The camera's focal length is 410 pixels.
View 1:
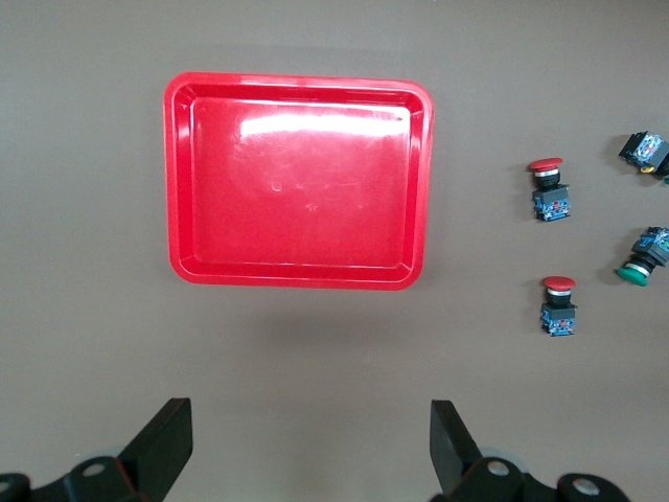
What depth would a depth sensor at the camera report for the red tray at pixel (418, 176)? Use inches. Approx. 20.1in.
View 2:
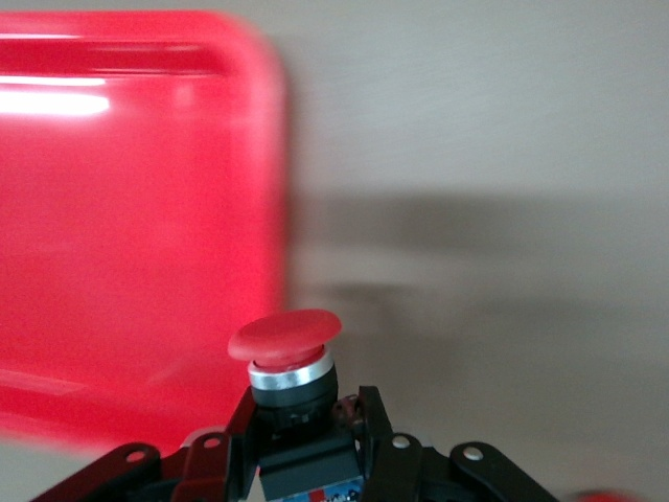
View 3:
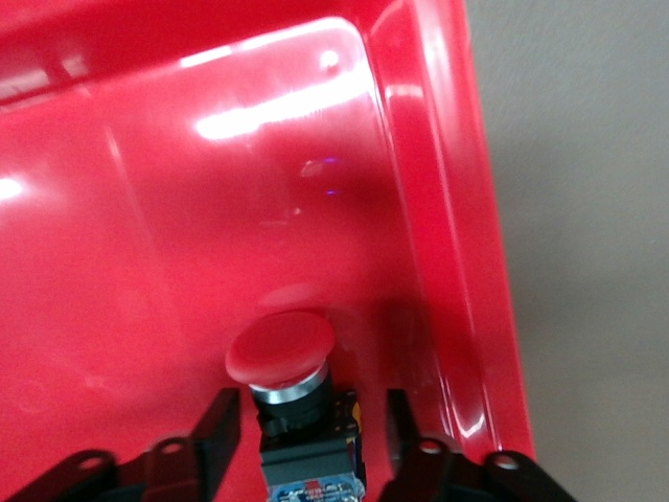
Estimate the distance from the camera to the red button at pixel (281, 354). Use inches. Approx. 5.4in.
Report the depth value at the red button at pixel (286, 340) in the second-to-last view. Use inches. Approx. 5.1in.
